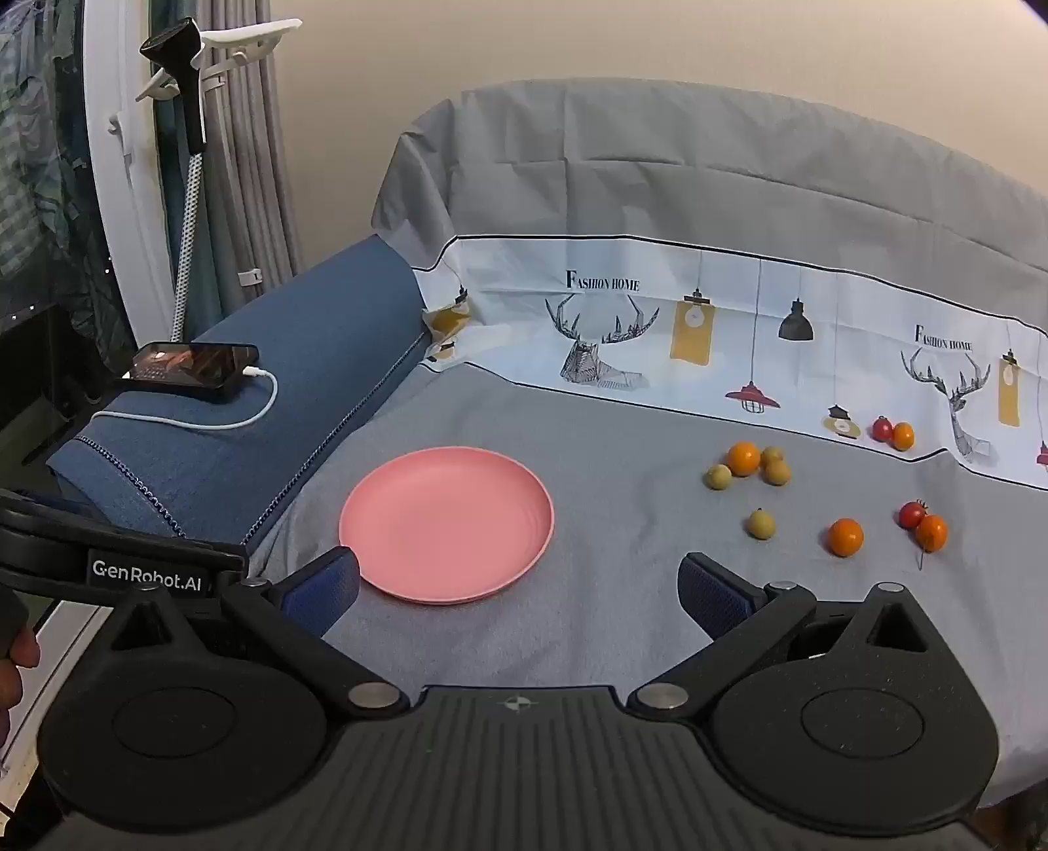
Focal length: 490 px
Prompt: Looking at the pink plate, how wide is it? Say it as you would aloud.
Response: Twenty centimetres.

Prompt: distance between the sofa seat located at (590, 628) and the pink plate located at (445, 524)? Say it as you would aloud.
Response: Seventeen centimetres.

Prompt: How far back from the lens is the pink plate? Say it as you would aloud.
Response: Forty-six centimetres.

